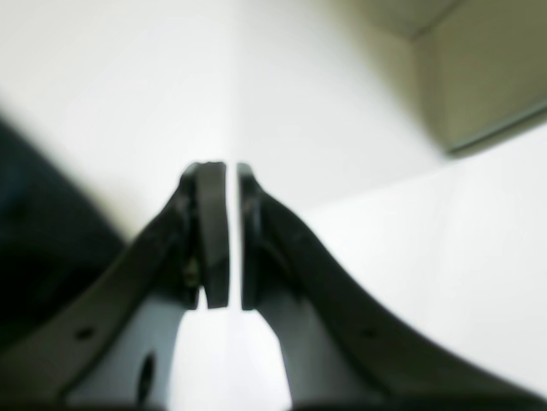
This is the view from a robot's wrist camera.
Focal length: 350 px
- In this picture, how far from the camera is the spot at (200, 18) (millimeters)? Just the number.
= 199
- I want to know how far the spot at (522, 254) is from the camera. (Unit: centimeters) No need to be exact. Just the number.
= 29
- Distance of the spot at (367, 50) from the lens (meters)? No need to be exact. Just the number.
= 0.28
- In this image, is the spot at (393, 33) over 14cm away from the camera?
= yes
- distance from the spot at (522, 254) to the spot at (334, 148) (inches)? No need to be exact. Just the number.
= 7
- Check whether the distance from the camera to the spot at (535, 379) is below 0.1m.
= no
